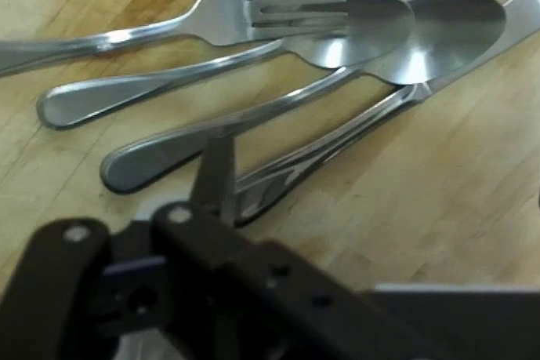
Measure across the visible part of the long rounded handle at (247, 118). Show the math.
True size: about 13.0 cm
Edge pixels: (102, 181), (359, 70)
Apparent size = sqrt((359 - 102)^2 + (181 - 70)^2) = 280 px
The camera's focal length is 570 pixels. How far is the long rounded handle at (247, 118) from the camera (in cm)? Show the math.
Depth = focal length * true size / apparent size = 570 * 13.0 / 280 = 26.5 cm
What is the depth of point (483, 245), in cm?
32.9
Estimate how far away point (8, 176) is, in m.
0.26
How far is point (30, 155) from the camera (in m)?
0.26
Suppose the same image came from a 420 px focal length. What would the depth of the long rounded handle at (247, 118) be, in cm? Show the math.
Depth = focal length * true size / apparent size = 420 * 13.0 / 280 = 19.5 cm
